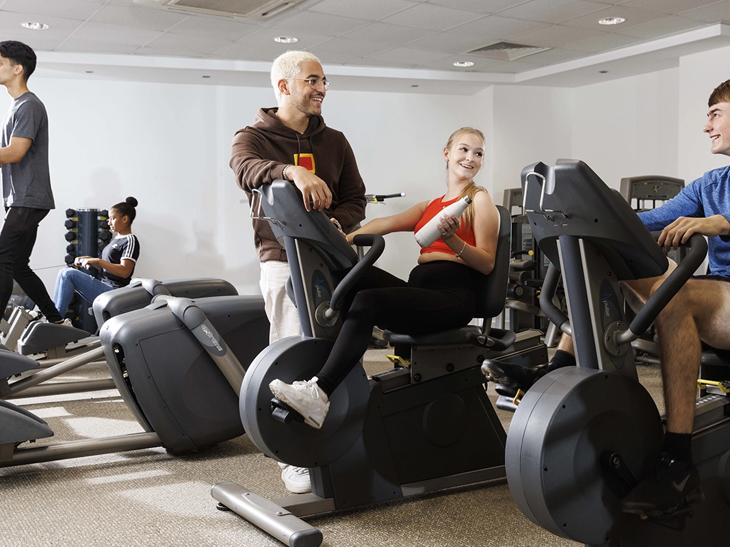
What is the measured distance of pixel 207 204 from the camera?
310 inches

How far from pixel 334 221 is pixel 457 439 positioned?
0.88m

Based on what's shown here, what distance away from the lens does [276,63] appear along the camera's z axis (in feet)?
8.47

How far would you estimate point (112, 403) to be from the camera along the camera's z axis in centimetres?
406

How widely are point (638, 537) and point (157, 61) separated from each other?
6481 millimetres

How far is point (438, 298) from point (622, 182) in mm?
3679

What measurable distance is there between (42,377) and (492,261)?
89.1 inches

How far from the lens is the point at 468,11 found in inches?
226

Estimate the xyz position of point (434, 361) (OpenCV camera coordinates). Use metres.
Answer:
(0.24, 0.30, 2.46)

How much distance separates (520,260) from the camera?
554 cm

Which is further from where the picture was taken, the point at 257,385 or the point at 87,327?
the point at 87,327

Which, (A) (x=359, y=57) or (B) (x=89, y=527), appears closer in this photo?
(B) (x=89, y=527)

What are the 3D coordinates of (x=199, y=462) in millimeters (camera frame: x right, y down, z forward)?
(-660, 756, 2917)

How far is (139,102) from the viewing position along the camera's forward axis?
7.59 m

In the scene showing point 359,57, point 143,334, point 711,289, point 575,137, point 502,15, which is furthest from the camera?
point 575,137

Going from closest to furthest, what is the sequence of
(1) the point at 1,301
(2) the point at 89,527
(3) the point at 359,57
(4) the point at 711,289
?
1. (4) the point at 711,289
2. (2) the point at 89,527
3. (1) the point at 1,301
4. (3) the point at 359,57

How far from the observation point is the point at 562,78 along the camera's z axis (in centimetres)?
797

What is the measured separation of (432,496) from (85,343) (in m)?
2.76

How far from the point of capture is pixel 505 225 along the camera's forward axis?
2467mm

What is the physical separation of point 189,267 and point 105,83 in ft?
6.75

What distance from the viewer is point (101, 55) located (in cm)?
686

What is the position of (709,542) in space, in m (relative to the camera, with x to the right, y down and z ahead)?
(0.88, 0.69, 1.81)
